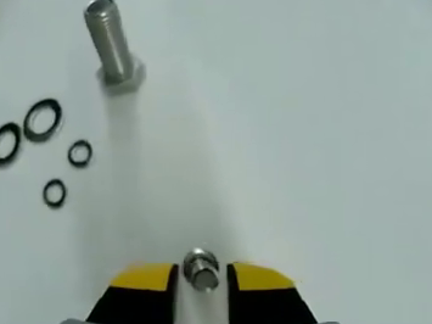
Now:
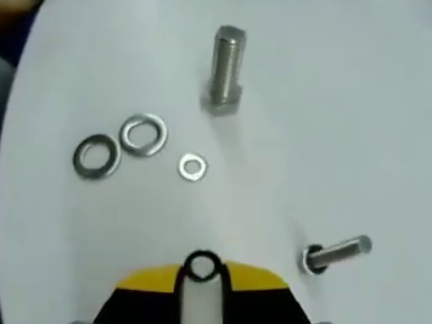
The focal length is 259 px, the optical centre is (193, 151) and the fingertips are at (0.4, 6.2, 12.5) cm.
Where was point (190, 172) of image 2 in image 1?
[80, 157]
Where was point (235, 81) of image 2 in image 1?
[127, 56]
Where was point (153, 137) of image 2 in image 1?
[52, 121]
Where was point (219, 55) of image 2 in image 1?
[94, 30]
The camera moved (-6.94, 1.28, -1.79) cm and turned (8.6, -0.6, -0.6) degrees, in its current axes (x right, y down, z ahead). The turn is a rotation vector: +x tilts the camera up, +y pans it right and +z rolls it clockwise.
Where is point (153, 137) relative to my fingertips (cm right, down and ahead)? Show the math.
Same point in image 1: (52, 121)
Lens distortion: too large to triangulate
Depth ≈ 18.6 cm
Right of the camera = (x - centre x) × depth / focal length = (153 - 193) × 18.6 / 259 = -2.9 cm
Down from the camera = (y - centre y) × depth / focal length = (137 - 151) × 18.6 / 259 = -1.0 cm
Offset = (right, down, depth) - fingertips = (-2.9, -1.0, 18.6) - (0.4, 6.2, 12.5) = (-3.3, -7.2, 6.1) cm
If I closed now, would that point be between the fingertips? no
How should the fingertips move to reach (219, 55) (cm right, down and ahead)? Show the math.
Same point in image 1: (94, 30)
Lens distortion: too large to triangulate
Depth ≈ 15.4 cm
Right of the camera ≈ 1.7 cm
Down from the camera ≈ -6.0 cm
Offset = (right, down, depth) - fingertips = (1.7, -6.0, 15.4) - (0.4, 6.2, 12.5) = (1.3, -12.2, 2.9) cm
If I closed now, would that point be between the fingertips? no
